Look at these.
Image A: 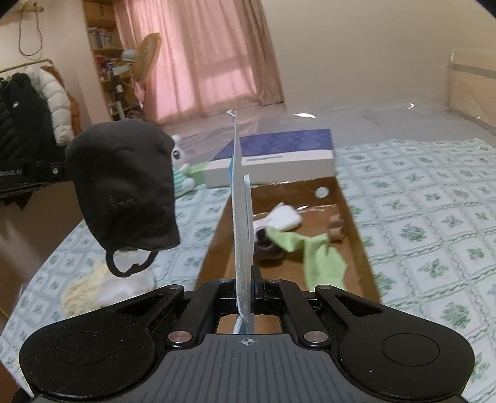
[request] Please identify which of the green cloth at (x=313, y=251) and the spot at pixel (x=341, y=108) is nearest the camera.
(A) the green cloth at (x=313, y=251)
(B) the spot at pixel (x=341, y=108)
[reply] (A)
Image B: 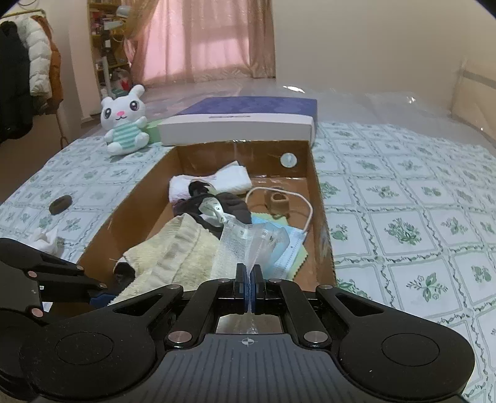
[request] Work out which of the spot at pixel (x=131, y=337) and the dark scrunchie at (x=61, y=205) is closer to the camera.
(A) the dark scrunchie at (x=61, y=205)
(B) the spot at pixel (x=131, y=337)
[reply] (B)
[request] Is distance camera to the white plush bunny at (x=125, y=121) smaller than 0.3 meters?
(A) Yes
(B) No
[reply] (B)
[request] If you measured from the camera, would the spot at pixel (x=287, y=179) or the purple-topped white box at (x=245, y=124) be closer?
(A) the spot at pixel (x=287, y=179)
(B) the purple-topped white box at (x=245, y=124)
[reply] (A)
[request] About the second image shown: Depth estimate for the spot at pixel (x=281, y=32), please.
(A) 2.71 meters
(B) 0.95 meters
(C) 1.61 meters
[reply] (B)
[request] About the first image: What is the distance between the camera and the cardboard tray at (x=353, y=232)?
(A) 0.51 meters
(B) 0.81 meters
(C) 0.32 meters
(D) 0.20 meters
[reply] (C)
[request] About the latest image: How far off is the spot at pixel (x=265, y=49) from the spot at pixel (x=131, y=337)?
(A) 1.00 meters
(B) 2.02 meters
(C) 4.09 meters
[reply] (B)
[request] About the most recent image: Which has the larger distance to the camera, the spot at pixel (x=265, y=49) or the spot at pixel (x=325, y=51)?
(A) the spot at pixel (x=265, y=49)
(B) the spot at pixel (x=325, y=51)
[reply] (A)
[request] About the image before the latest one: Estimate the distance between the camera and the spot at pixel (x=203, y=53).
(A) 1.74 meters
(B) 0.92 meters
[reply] (A)
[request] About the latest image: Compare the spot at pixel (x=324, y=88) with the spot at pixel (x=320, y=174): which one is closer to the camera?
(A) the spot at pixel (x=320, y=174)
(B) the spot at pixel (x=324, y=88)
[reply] (A)
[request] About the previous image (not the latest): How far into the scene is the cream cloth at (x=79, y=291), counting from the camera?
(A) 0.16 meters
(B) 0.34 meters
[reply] (B)
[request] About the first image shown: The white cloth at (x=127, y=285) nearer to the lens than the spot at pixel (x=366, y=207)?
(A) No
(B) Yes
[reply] (B)
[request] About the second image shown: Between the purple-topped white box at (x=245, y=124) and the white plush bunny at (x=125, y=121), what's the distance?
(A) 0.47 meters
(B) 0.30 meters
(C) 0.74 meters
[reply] (B)
